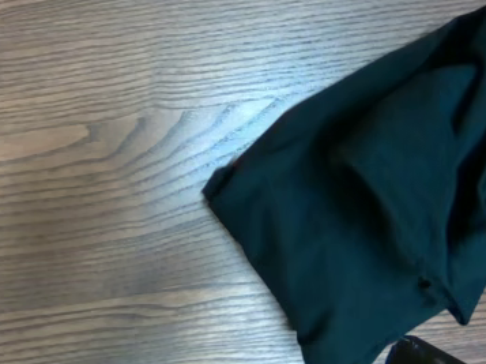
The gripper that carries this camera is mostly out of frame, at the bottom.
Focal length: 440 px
Question: From the jaws, how far left or right is the black garment at (410, 188)? A rough figure will do.
Answer: Right by 0.11 m.

Question: How deep is the black garment at (410, 188) relative to the fingertips, in the gripper's pointing direction? A rough figure will do.
Answer: Around 0.12 m.

